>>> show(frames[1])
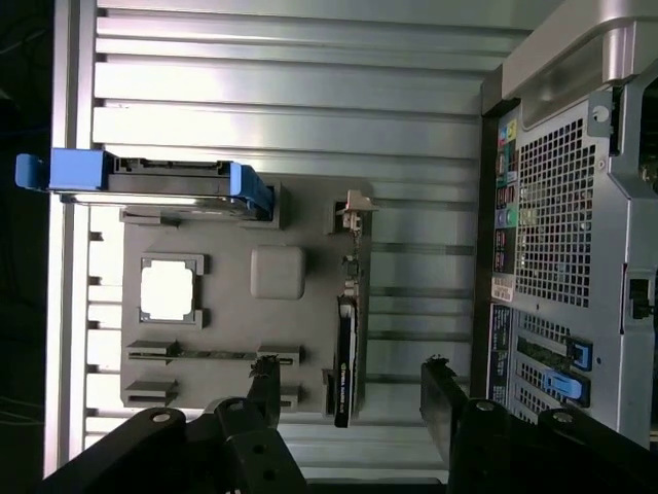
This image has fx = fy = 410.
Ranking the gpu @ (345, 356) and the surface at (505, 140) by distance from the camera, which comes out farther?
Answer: the surface at (505, 140)
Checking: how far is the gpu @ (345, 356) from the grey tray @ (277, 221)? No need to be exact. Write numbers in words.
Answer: one hundred sixteen millimetres
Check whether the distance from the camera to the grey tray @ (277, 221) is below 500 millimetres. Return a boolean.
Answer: true
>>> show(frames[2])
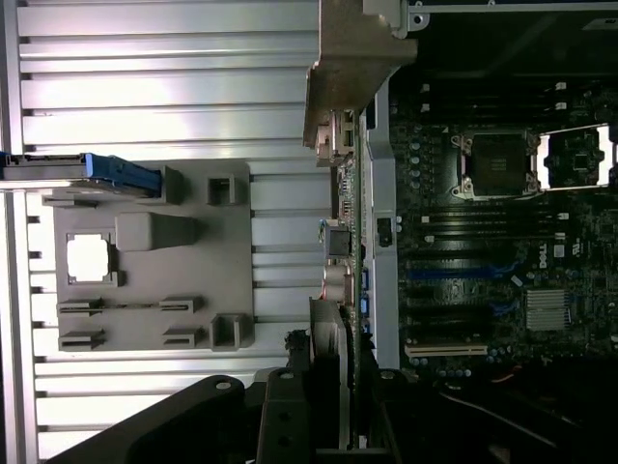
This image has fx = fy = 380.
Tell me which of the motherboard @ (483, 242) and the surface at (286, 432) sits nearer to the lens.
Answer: the surface at (286, 432)
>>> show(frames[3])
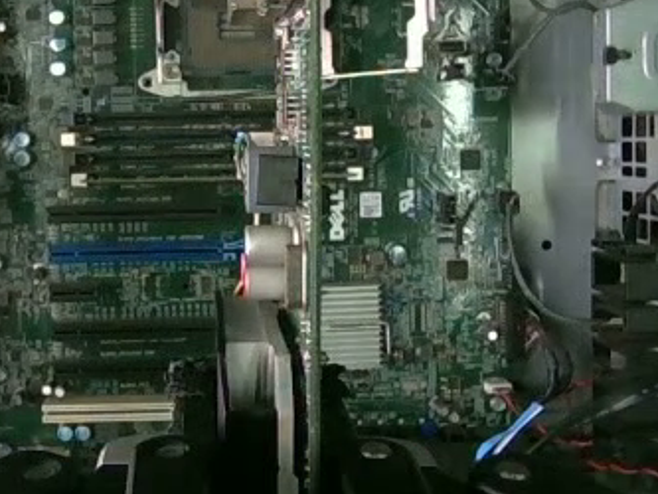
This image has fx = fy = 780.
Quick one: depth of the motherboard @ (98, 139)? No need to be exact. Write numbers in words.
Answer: three hundred eighty-six millimetres
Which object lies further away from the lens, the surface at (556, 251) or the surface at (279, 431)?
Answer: the surface at (556, 251)
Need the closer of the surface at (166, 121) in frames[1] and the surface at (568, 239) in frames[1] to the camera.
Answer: the surface at (568, 239) in frames[1]
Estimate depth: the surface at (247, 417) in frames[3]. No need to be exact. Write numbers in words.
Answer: one hundred twenty-three millimetres
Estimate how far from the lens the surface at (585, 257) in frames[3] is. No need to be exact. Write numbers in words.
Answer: four hundred fifty-five millimetres
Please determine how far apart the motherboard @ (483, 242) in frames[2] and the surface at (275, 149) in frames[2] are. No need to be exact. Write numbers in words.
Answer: two hundred forty-nine millimetres
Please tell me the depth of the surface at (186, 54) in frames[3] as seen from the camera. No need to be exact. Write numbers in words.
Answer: three hundred ninety millimetres
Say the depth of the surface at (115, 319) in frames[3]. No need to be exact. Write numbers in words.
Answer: four hundred five millimetres
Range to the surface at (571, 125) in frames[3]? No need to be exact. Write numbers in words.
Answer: four hundred forty-four millimetres
